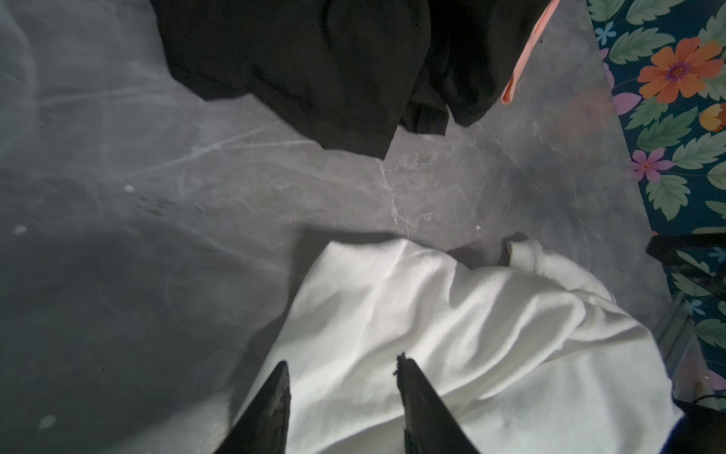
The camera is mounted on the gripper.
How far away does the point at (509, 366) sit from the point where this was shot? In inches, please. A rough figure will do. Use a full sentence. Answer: In this image, the depth of the point at (509, 366) is roughly 6 inches.
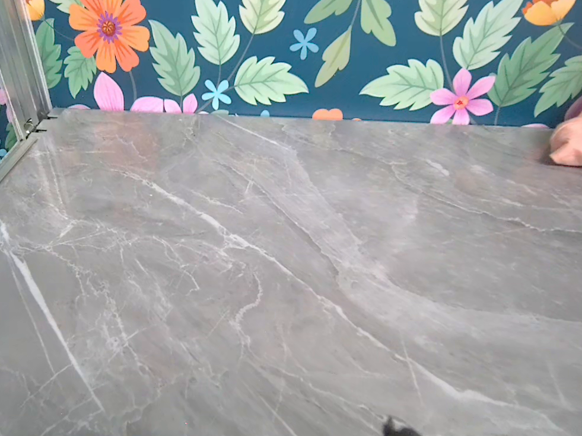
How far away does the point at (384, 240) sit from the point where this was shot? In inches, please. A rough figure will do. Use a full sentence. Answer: In this image, the depth of the point at (384, 240) is roughly 12 inches.
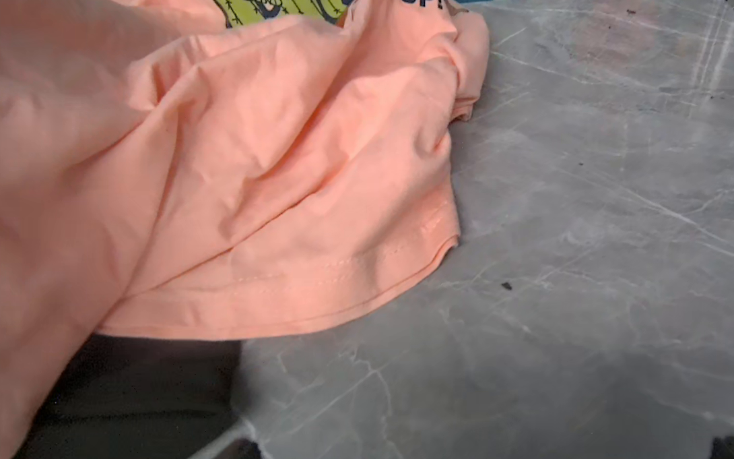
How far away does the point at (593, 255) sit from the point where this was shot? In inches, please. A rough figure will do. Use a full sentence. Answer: In this image, the depth of the point at (593, 255) is roughly 8 inches.
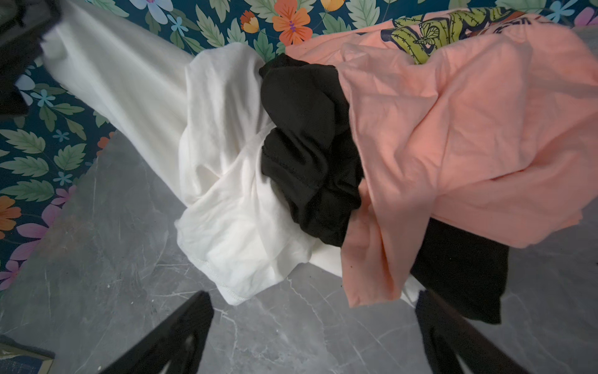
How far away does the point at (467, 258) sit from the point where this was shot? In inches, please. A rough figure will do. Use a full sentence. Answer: In this image, the depth of the point at (467, 258) is roughly 6 inches.
